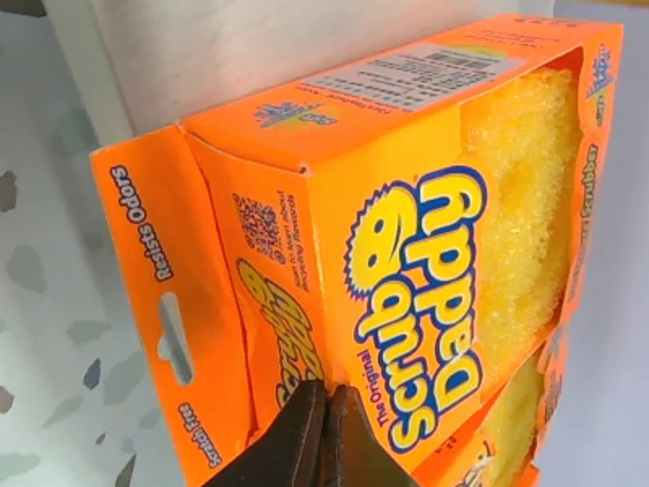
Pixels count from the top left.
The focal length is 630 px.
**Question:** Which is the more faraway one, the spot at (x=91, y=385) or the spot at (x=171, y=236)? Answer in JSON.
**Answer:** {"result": "spot at (x=91, y=385)"}

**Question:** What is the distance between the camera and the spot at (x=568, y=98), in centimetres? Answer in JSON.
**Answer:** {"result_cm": 17.7}

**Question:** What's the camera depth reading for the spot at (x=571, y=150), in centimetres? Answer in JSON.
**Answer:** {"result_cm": 18.7}

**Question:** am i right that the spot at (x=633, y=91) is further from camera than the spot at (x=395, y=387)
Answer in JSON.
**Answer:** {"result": true}

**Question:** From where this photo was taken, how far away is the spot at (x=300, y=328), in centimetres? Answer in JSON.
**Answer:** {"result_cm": 13.6}

